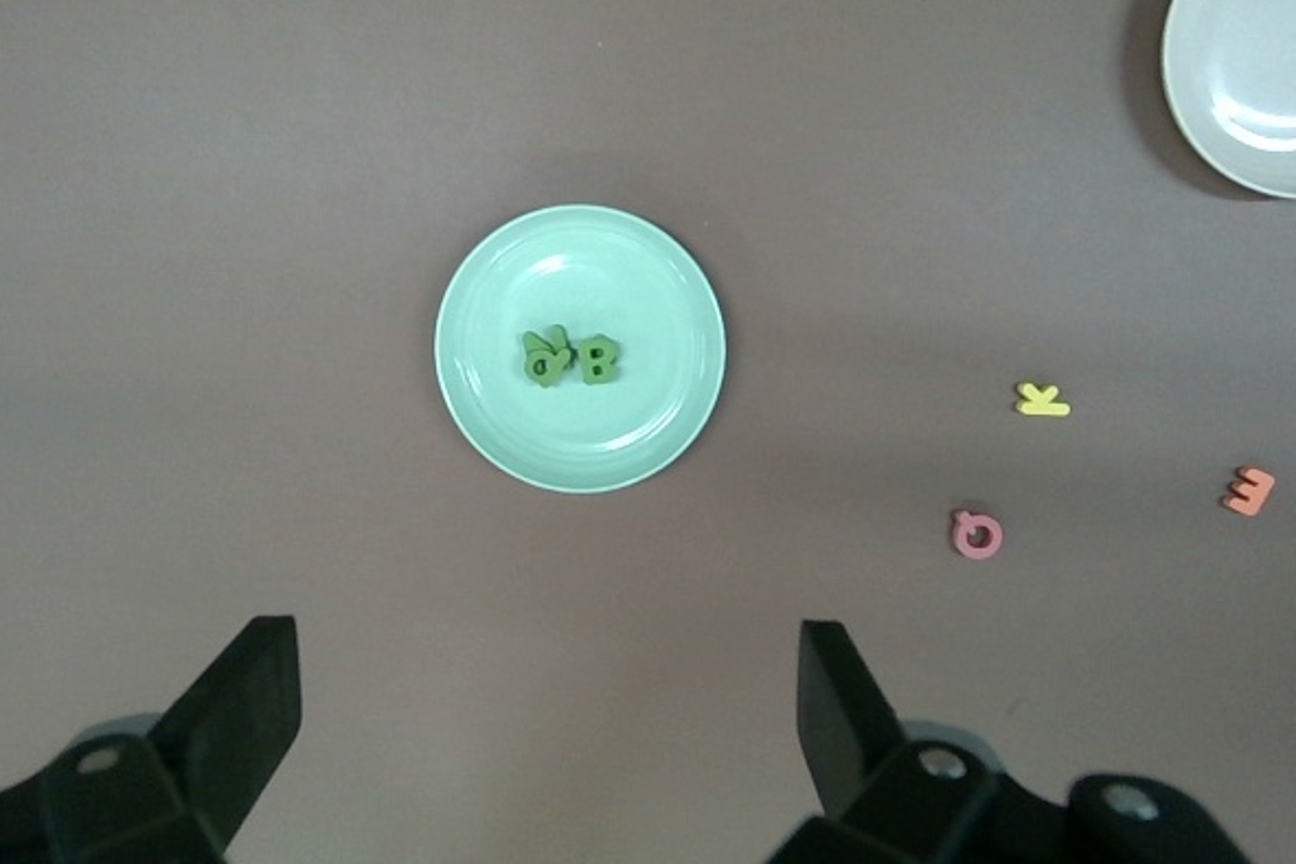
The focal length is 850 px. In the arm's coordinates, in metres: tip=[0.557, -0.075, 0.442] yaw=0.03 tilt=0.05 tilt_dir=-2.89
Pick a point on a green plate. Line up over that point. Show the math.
Green plate: pixel (590, 270)
Where the gripper would land: (615, 373)
Offset right in the image ~ -0.016 m
Offset up in the image ~ 0.073 m
Image right, in the arm's axes = (cos(yaw), sin(yaw)) = (cos(0.03), sin(0.03)) = (1.000, 0.030)
Image up, in the arm's axes = (-sin(yaw), cos(yaw)) = (-0.030, 1.000)
Move = offset right * image right + offset up * image up = -0.016 * (1.000, 0.030) + 0.073 * (-0.030, 1.000) = (-0.018, 0.073) m
Goal = tip + move = (0.557, -0.075) + (-0.018, 0.073) = (0.539, -0.002) m
Distance to move = sqrt((-0.018)**2 + 0.073**2) = 0.075 m
Lined up before moving (within 0.02 m)? 0.075 >= 0.02, so no
